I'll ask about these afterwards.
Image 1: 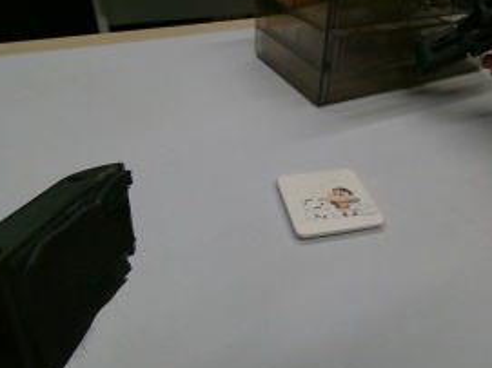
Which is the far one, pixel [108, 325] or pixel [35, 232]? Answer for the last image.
Pixel [108, 325].
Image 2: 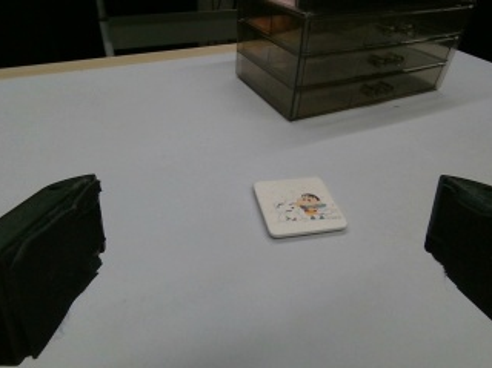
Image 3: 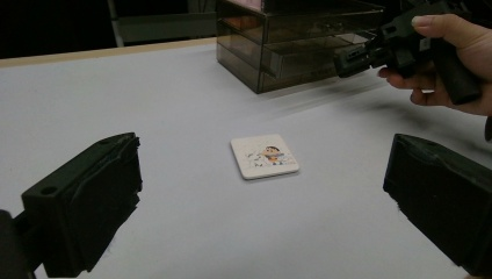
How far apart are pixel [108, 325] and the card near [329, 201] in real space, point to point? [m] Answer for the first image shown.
0.141 m.
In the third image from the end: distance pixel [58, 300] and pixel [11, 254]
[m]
0.013 m.
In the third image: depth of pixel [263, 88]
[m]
0.361 m.
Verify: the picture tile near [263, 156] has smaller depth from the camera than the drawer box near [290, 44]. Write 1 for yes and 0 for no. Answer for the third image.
1
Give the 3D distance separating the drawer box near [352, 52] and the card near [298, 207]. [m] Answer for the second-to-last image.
0.189 m.
